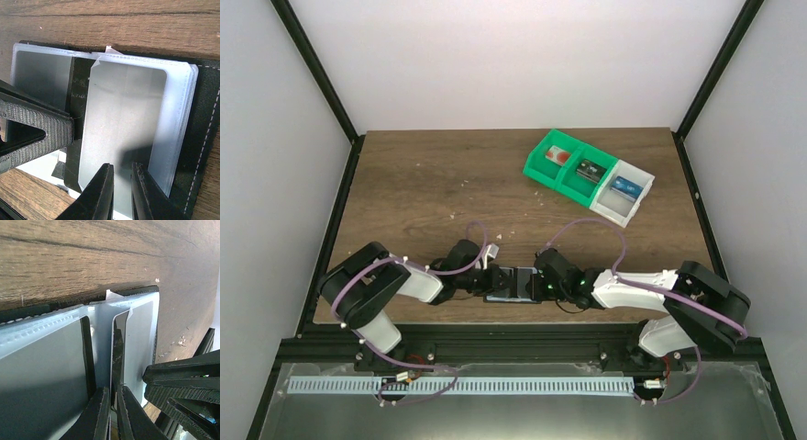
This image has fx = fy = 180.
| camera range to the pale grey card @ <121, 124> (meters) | 0.095 |
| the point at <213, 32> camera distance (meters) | 0.081 |
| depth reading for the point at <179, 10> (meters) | 0.088 |
